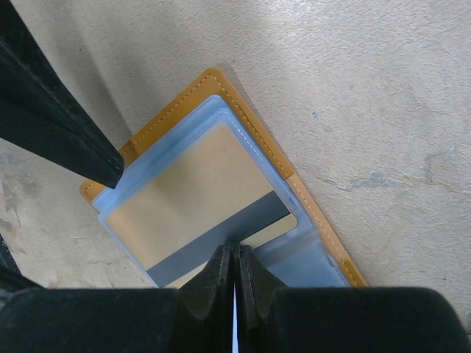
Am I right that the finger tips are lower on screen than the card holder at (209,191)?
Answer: yes
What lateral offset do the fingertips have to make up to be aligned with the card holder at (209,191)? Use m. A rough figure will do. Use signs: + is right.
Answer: -0.01
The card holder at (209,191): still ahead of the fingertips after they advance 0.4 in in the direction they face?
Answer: yes
